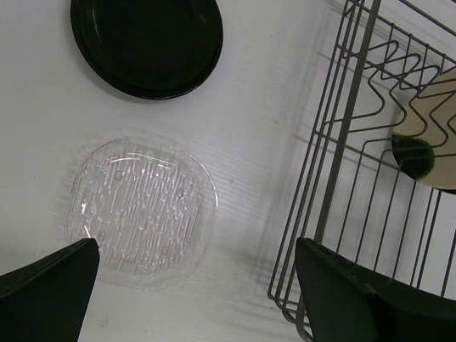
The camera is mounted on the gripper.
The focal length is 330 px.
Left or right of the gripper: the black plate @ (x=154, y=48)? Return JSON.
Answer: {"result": "left"}
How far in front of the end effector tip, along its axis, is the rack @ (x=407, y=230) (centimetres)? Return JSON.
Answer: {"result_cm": 17}
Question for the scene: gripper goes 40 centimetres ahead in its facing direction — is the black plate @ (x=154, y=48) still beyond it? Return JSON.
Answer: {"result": false}
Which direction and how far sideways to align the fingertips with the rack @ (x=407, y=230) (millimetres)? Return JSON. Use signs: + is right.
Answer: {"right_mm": 272}
